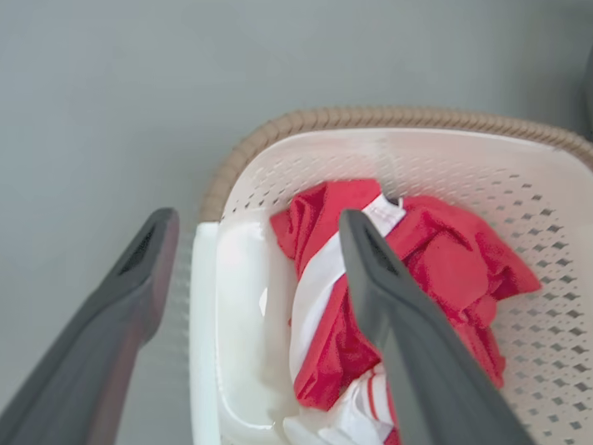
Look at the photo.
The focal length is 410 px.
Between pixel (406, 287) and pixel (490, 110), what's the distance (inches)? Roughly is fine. About 16 in.
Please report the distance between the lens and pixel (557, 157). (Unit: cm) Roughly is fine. About 27 cm.
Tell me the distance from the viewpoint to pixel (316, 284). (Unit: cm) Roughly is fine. About 27 cm.
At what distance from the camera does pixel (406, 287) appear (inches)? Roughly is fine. About 3 in.
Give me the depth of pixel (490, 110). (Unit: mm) About 434 mm.
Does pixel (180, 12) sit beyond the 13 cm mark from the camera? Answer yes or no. Yes.
